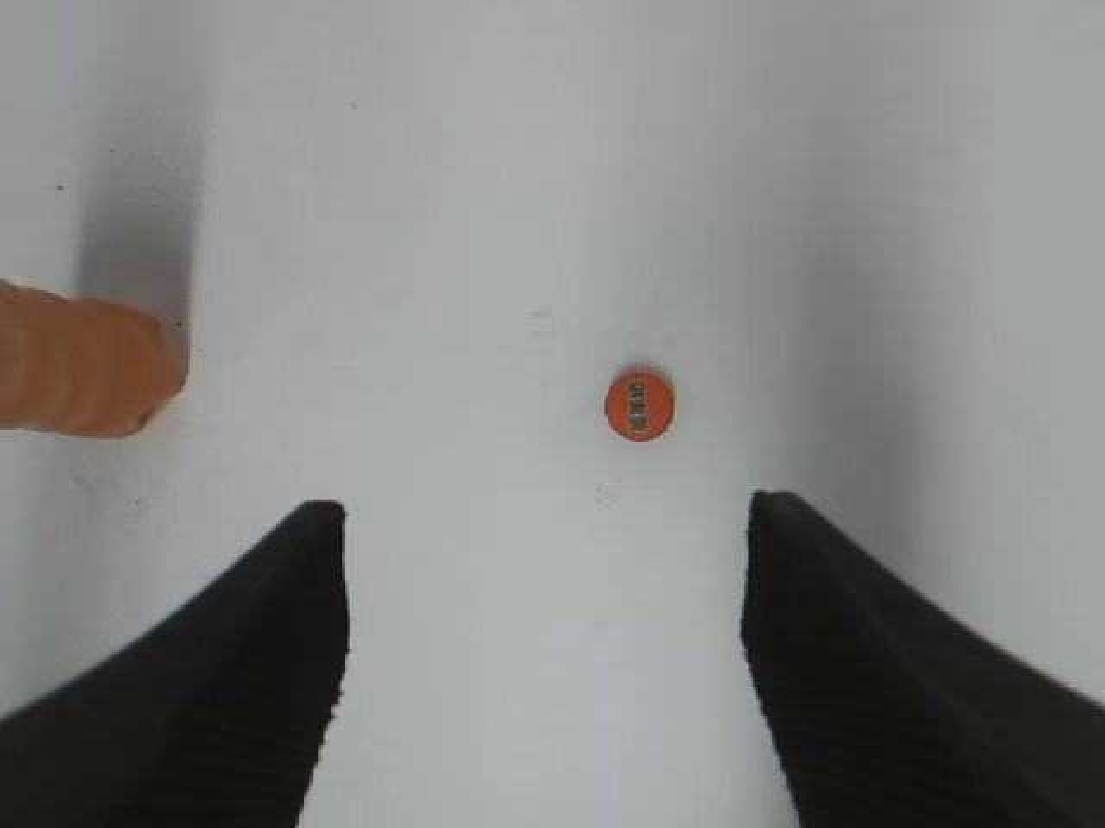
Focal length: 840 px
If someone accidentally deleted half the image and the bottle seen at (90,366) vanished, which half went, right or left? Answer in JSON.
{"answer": "left"}
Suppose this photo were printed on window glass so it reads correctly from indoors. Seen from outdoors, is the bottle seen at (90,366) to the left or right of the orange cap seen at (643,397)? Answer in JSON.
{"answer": "right"}
